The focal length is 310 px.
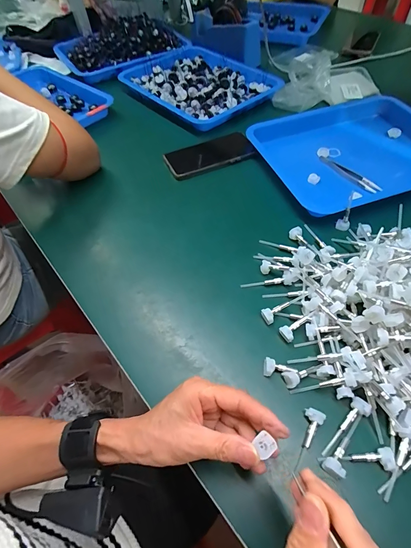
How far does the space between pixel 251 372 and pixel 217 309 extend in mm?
87

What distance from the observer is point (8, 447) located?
11.43 inches

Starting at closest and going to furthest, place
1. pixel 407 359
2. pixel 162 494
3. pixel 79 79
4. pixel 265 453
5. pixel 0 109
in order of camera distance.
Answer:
pixel 265 453 → pixel 407 359 → pixel 0 109 → pixel 162 494 → pixel 79 79

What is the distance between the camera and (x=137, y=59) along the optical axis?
769mm

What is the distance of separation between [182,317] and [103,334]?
0.098m

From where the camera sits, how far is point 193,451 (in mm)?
247

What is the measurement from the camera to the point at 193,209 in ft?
1.625

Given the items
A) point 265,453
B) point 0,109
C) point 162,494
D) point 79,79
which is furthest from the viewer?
point 79,79

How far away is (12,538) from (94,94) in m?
0.759

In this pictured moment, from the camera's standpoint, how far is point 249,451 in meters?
0.240

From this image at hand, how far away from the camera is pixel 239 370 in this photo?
1.140 feet

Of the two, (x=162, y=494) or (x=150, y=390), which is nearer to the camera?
(x=150, y=390)

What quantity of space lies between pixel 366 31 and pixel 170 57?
2.659 ft

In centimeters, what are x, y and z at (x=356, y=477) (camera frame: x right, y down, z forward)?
(14.0, 18.8, 28.5)

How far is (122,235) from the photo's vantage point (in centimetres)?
48.2

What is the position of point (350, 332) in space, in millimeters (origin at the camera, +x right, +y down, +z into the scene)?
(163, 66, 345)

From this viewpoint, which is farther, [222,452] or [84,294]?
[84,294]

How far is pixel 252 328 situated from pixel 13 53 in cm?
103.8

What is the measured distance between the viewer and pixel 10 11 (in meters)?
0.942

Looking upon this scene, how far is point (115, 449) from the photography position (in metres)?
0.267

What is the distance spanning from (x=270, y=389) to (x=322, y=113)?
1.797 feet

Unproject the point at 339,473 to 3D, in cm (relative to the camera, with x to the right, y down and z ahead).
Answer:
(12.0, 17.8, 27.5)

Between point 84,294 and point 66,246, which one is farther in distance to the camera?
point 66,246
